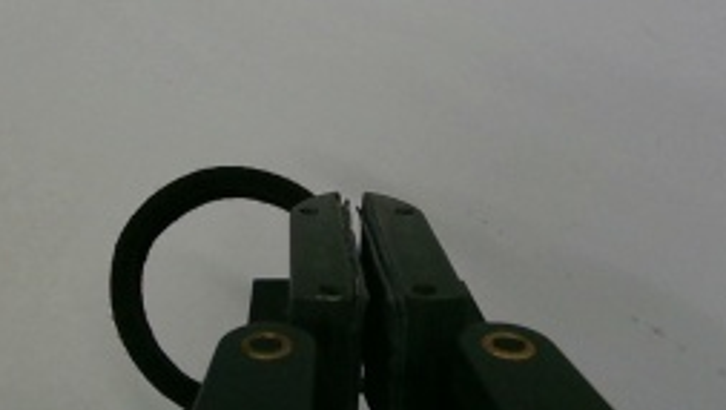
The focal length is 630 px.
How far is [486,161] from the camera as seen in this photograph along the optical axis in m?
0.18

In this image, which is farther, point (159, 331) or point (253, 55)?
point (253, 55)

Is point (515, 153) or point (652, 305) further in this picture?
point (515, 153)

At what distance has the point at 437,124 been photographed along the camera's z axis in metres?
0.19

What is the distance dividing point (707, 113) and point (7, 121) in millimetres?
212

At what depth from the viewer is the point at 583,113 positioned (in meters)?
0.19

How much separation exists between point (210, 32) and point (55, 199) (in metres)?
0.08

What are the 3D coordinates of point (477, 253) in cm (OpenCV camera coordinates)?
(2.9, 1.3, 16.5)

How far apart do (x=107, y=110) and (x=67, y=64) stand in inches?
1.10

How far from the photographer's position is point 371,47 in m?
0.20

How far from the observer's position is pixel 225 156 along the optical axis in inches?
7.15

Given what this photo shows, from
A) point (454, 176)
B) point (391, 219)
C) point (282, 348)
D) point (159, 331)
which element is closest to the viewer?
point (282, 348)

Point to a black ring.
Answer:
(165, 248)

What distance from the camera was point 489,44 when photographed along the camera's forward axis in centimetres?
20.1

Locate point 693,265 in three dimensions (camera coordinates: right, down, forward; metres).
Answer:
(0.081, 0.015, 0.163)

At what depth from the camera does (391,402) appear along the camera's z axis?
0.08 meters

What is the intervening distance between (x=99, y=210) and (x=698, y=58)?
0.18 metres

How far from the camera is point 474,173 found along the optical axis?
0.581ft
